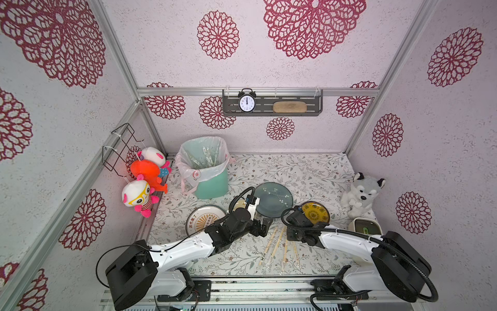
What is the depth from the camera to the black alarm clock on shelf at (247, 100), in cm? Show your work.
Edges: (247, 87), (247, 112)
Physical span ≈ 12.2 cm
Span in pixels = 112 − 87 = 25 px
Focal length ≈ 190 px
Depth = focal length × physical span ÷ span in pixels = 190 × 12.2 ÷ 25 = 92.7 cm
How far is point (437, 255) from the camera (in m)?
0.693
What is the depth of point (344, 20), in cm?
74.5
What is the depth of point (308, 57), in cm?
84.5
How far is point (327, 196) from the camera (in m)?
1.042
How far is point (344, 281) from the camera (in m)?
0.638
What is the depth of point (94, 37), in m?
0.709
